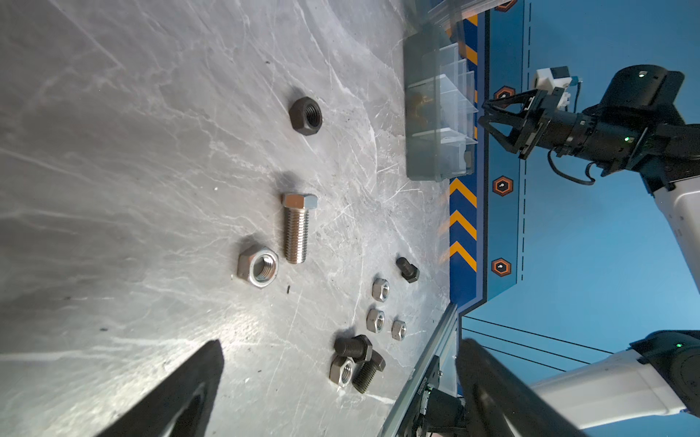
<question>State the lateral offset of the black nut at 304,111 with respect to the gripper tips. Report lengths in centimetres.</question>
<answer>Just about 2.5 centimetres left.</answer>
<question>Is the large silver nut at 259,261 located at the right of the gripper, in this picture? (Y/N)</question>
<answer>N.</answer>
<question>Compute the distance along the gripper's forward axis from the finger tips to the black nut at 304,111. Report lengths in centimetres.</question>
<answer>13.6 centimetres.</answer>
<question>In the wrist cam view, is the silver bolt at 297,202 up or down from where the gripper points, and by how much in centimetres?</question>
<answer>Roughly 1.7 centimetres up.</answer>
